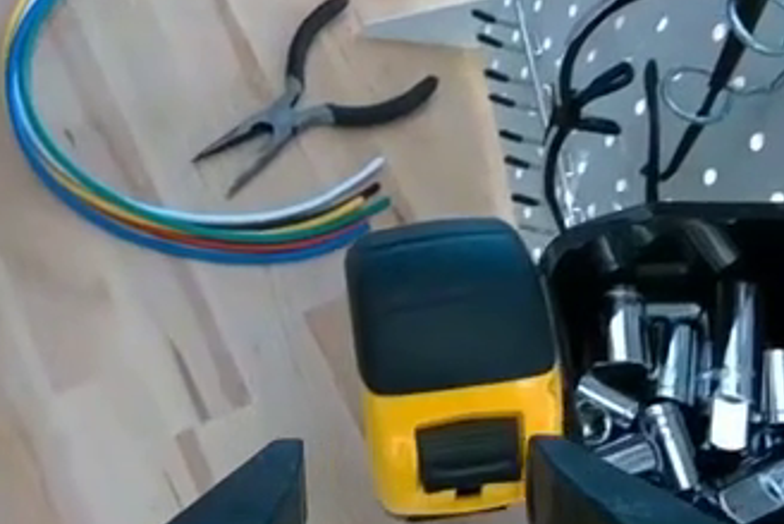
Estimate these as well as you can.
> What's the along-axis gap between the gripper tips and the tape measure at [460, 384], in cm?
6.8 cm.
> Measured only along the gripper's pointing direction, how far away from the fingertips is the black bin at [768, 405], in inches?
4.6 in.
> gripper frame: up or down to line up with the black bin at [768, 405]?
Down.
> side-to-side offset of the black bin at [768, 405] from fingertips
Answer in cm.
Right by 11.8 cm.
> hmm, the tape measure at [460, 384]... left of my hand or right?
Right.
